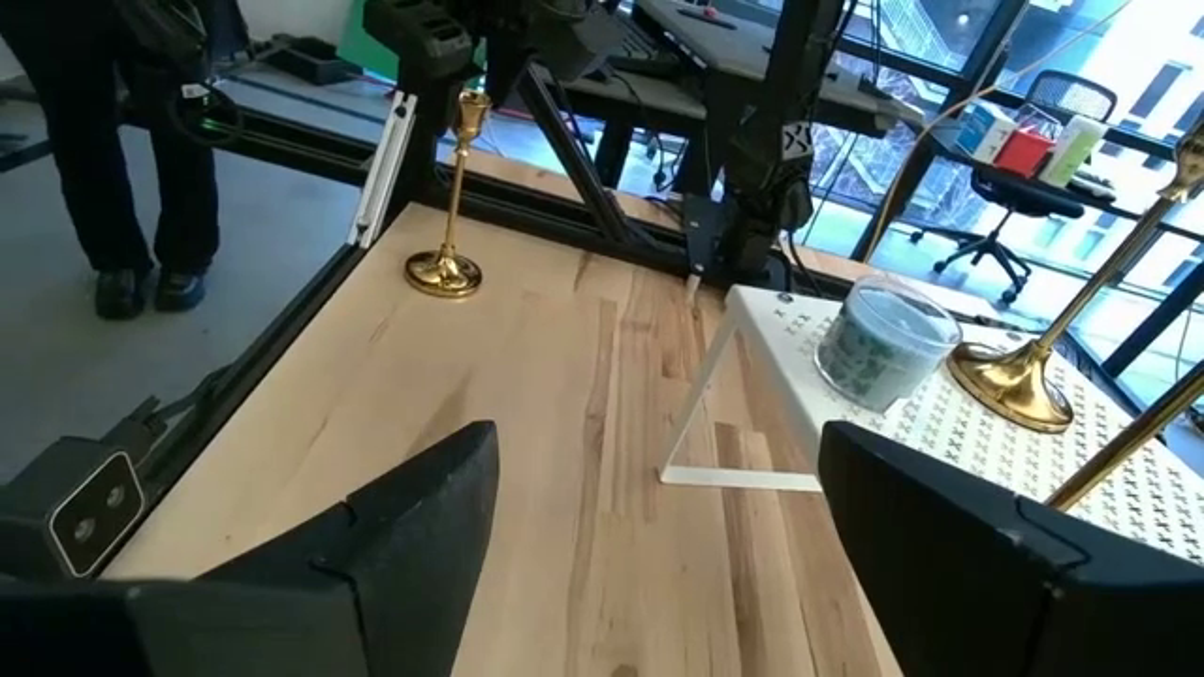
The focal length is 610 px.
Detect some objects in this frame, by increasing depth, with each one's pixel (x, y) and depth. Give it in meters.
- gold candlestick: [1090, 472]; 0.187 m
- clear plastic container: [887, 339]; 0.261 m
- white perforated metal stand: [1154, 499]; 0.287 m
- gold candlestick: [1014, 384]; 0.312 m
- gold candlestick: [443, 271]; 0.533 m
- red box: [1024, 151]; 2.045 m
- black office chair: [1060, 94]; 3.289 m

